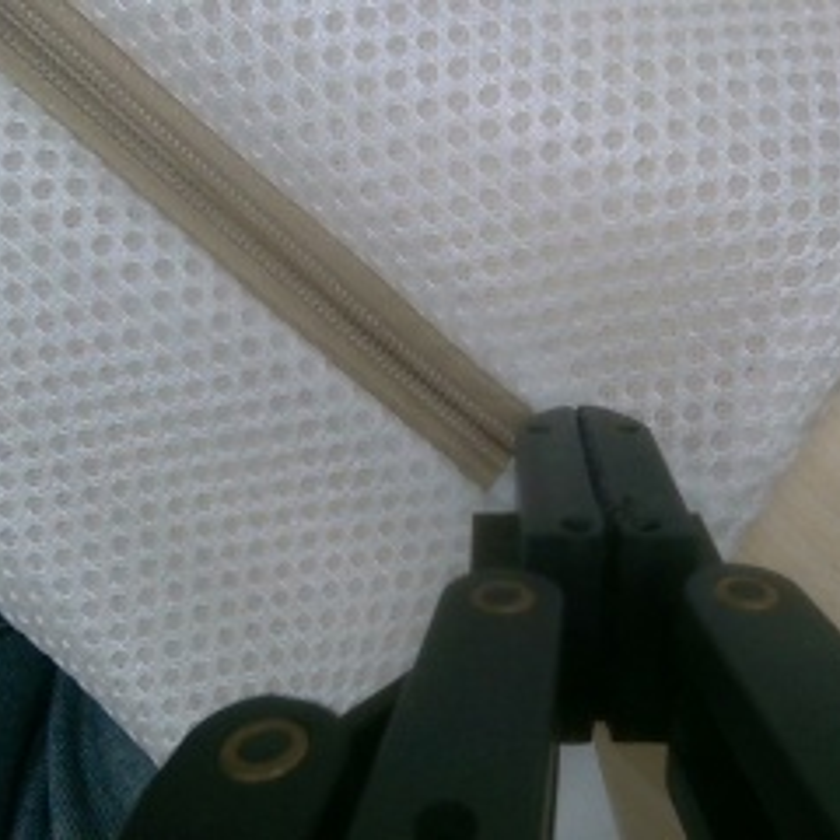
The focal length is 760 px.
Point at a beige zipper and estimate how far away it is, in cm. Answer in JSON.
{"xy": [222, 218], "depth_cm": 11.2}
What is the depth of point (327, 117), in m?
0.11
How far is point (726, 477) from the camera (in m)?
0.11
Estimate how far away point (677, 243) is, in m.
0.11
